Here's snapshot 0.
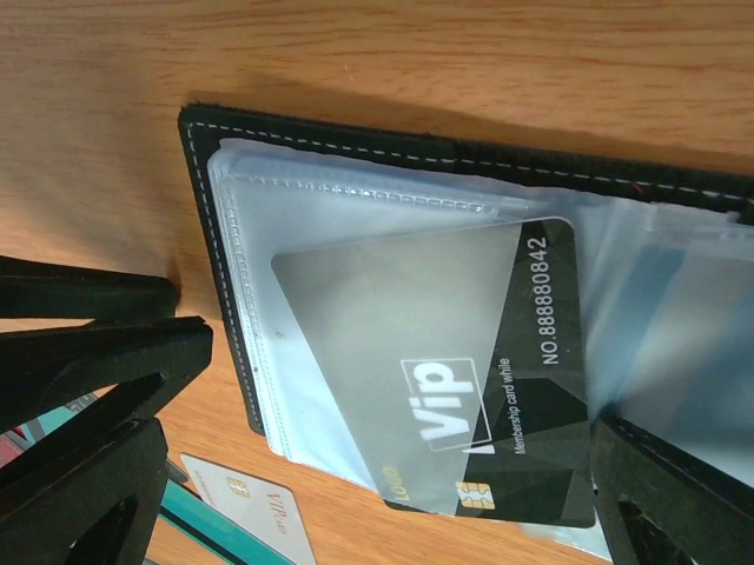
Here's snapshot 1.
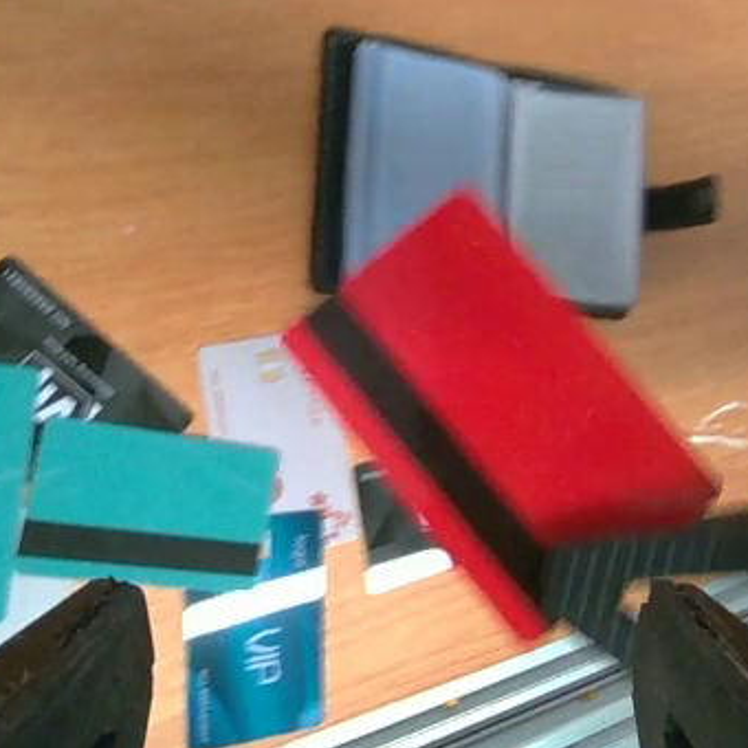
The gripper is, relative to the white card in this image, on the right.
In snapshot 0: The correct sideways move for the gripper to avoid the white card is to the right.
